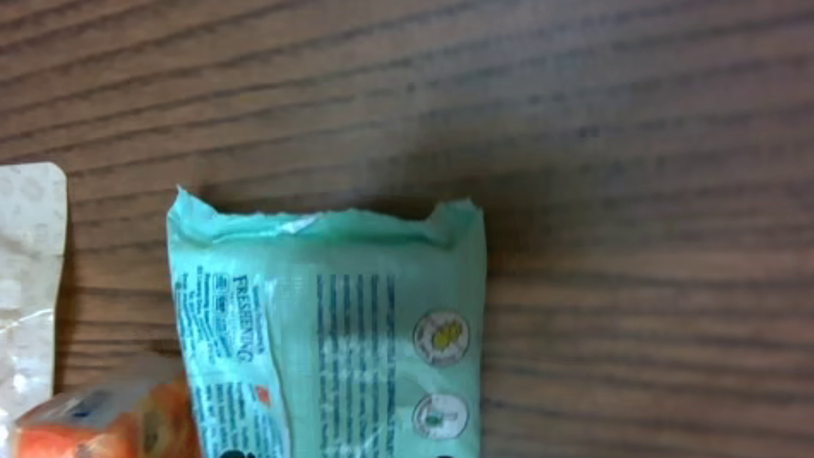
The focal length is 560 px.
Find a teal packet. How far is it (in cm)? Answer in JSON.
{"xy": [328, 299], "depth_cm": 12.2}
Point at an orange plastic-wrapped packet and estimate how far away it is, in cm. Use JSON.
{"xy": [107, 446], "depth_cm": 11.3}
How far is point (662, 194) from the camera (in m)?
0.13
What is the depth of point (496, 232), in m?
0.14
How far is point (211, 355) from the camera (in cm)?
13.3
